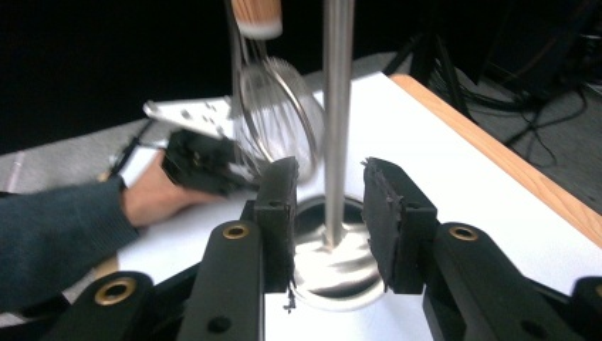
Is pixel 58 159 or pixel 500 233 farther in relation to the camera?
pixel 58 159

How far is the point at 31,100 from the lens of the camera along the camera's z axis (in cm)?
107.9

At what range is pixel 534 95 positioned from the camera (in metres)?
1.38

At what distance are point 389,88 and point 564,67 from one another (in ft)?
4.00

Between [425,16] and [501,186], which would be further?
[425,16]

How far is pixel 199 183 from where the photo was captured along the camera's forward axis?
338mm

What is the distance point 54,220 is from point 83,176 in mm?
1221

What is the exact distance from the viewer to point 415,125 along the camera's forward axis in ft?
1.60

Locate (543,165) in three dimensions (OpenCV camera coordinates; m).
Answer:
(0.960, -0.017, 1.211)

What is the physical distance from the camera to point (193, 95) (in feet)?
4.30

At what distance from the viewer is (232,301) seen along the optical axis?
5.1 centimetres

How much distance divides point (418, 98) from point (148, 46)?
0.99 meters

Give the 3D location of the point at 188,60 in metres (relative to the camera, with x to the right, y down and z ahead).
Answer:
(-0.436, -0.425, 1.194)

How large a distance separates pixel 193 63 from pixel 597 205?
61.49 inches

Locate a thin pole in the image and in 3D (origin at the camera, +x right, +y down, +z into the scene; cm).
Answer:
[338,107], at (2.6, -4.2, 20.6)

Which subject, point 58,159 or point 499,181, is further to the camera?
point 58,159

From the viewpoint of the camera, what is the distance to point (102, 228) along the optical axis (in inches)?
13.64

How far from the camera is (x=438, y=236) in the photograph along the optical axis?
7.0 centimetres
